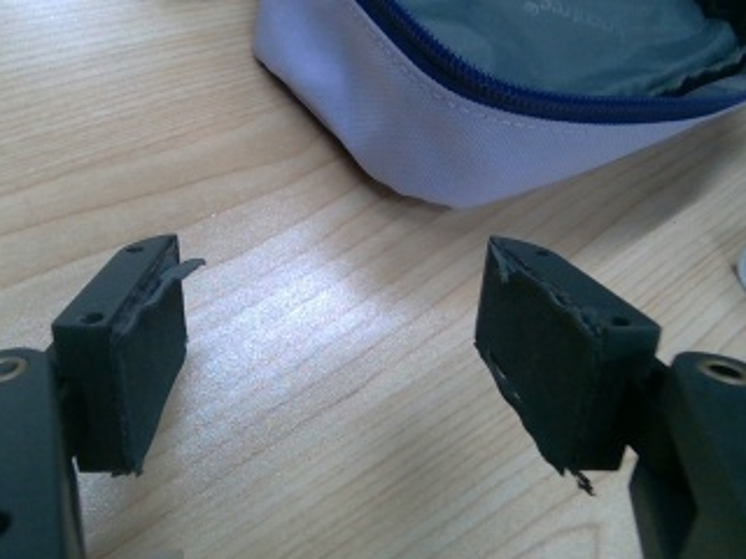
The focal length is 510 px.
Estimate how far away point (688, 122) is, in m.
0.132
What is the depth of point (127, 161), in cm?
13.7
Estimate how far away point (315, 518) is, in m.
0.104
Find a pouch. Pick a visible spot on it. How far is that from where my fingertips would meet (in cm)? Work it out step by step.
Where the fingertips would meet: pixel (323, 257), depth ≈ 10.8 cm
Pouch: pixel (481, 98), depth ≈ 11.2 cm
Ahead = object depth - fingertip depth = 11.2 - 10.8 = 0.4 cm
Right of the fingertips ≈ 3.5 cm
Down from the fingertips ≈ -3.5 cm
Straight-line distance = sqrt(ahead^2 + right^2 + down^2) = sqrt(0.4^2 + 3.5^2 + (-3.5)^2) = 5.0 cm
